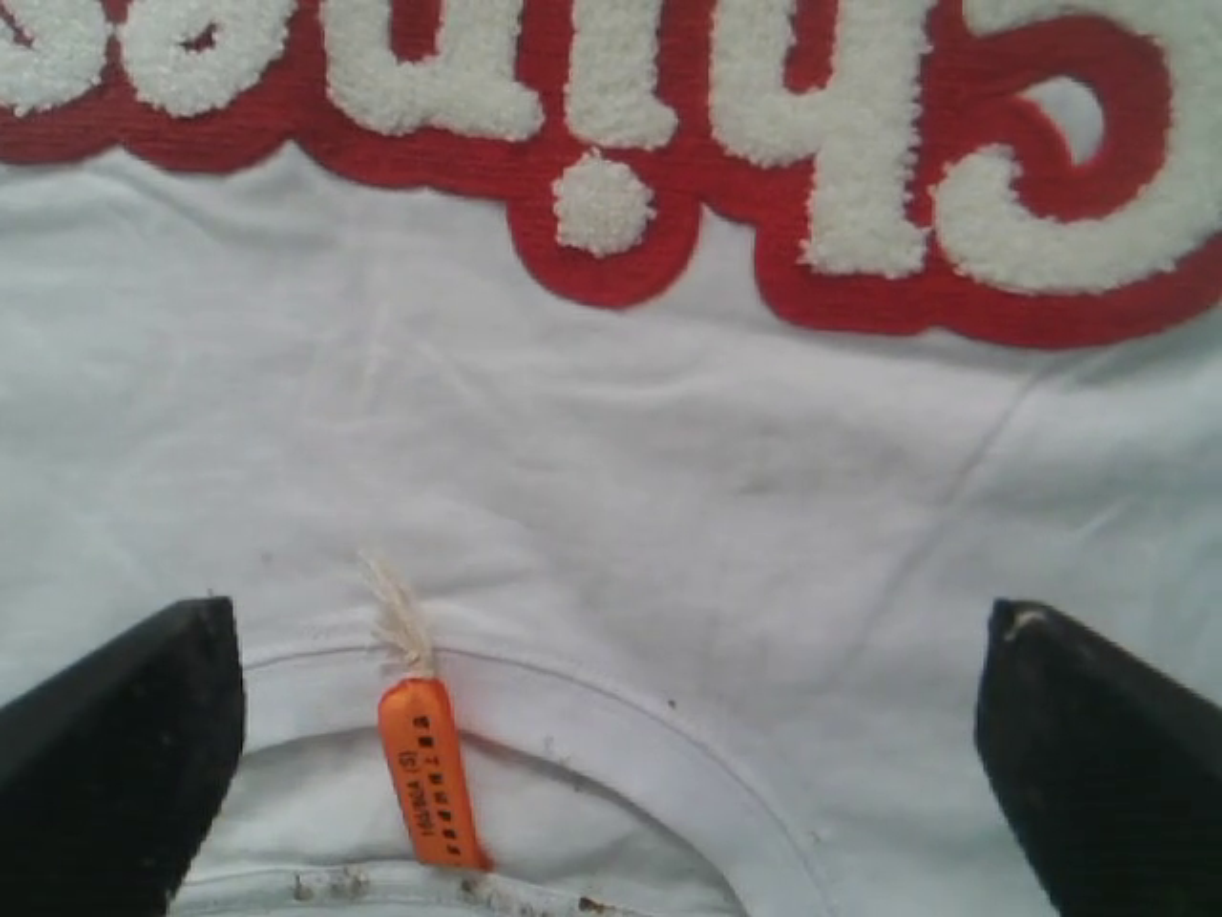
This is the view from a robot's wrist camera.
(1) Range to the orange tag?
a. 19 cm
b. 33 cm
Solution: a
